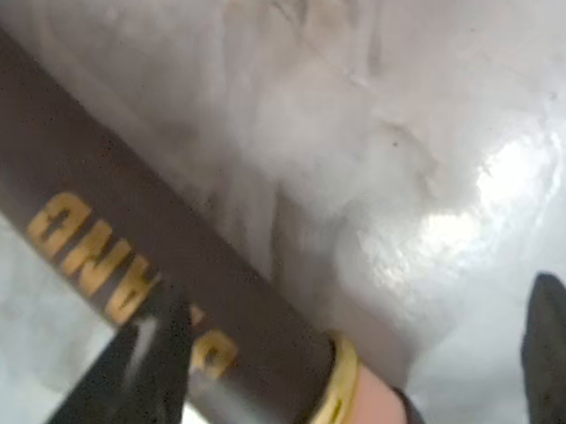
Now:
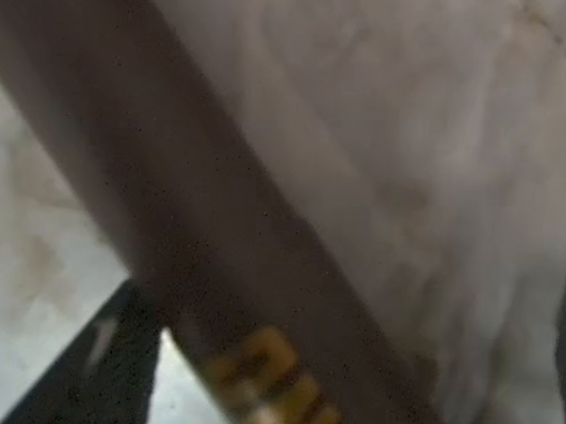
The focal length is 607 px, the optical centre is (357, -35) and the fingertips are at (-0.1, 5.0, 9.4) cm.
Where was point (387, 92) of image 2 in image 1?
[150, 56]
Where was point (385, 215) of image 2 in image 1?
[167, 150]
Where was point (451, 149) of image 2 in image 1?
[205, 90]
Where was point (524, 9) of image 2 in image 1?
out of view
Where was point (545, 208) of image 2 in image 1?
[285, 124]
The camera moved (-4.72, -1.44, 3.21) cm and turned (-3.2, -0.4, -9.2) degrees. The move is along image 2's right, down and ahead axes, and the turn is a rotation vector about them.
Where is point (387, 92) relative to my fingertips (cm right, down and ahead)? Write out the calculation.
Match in image 1: (150, 56)
Lens distortion: small
Without the rotation = (150, 56) rotated by (3.2, 0.4, 9.2) degrees = (147, -12)
Shift in x = 147 - 387 = -240 px
Pixels from centre = 147 - 357 = -210 px
Depth = (focal length × move right - pixels from centre × move ahead) / shift = (607 × (-4.72) - (-210) × 3.21) / (-240) = (-2865.04 - (-674.1)) / (-240) = -2190.94 / (-240) = 9.1 cm
Right of the camera = (x - centre x) × depth / focal length = (387 - 357) × 9.1 / 607 = 0.4 cm
Down from the camera = (y - centre y) × depth / focal length = (92 - (-35)) × 9.1 / 607 = 1.9 cm
From the fingertips = (right, down, depth) - fingertips = (0.4, 1.9, 9.1) - (-0.1, 5.0, 9.4) = (0.5, -3.1, -0.3) cm
Would closing now pinch that exact spot? no
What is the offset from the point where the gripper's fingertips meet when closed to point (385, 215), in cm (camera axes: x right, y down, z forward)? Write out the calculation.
Match in image 1: (167, 150)
Lens distortion: small
Without the rotation = (167, 150) rotated by (3.2, 0.4, 9.2) degrees = (150, 82)
Shift in x = 150 - 385 = -235 px
Pixels from centre = 150 - 357 = -207 px
Depth = (focal length × move right - pixels from centre × move ahead) / shift = (607 × (-4.72) - (-207) × 3.21) / (-235) = (-2865.04 - (-664.47)) / (-235) = -2200.57 / (-235) = 9.4 cm
Right of the camera ≈ 0.4 cm
Down from the camera ≈ 3.6 cm
From the fingertips = (right, down, depth) - fingertips = (0.4, 3.6, 9.4) - (-0.1, 5.0, 9.4) = (0.5, -1.4, 0.0) cm
Would closing now pinch that exact spot? maybe
